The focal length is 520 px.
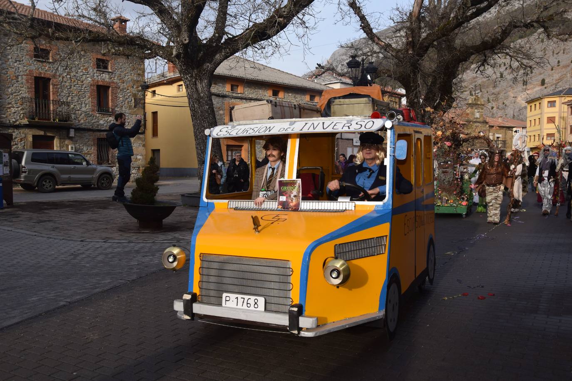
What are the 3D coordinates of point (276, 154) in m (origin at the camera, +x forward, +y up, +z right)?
(5.55, 0.38, -0.10)

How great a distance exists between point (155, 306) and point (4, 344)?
1674 millimetres

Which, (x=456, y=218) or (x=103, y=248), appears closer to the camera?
(x=103, y=248)

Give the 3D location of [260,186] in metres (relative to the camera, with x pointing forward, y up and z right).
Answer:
(5.70, 0.04, -0.28)

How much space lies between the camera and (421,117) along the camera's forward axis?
2239cm

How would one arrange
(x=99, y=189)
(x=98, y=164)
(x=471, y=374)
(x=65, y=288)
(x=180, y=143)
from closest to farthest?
(x=471, y=374) → (x=65, y=288) → (x=99, y=189) → (x=98, y=164) → (x=180, y=143)

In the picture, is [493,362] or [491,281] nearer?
[493,362]

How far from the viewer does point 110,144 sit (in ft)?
35.6

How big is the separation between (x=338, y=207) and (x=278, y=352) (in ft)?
4.73

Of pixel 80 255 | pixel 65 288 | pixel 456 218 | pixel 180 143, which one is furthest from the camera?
pixel 180 143

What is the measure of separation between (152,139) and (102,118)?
47.9ft

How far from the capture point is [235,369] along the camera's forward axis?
4.32 m

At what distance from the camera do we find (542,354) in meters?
4.60

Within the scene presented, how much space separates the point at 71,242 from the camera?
406 inches

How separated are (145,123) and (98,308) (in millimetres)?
31003

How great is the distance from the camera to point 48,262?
331 inches

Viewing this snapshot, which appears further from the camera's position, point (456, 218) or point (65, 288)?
point (456, 218)

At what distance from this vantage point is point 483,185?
14.8 metres

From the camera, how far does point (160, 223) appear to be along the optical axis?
472 inches

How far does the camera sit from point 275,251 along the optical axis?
422 cm

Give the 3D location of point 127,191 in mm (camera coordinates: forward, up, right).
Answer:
(25516, -51, -7755)

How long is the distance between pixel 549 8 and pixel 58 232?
20.2m

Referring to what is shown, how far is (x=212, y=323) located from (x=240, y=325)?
286 mm
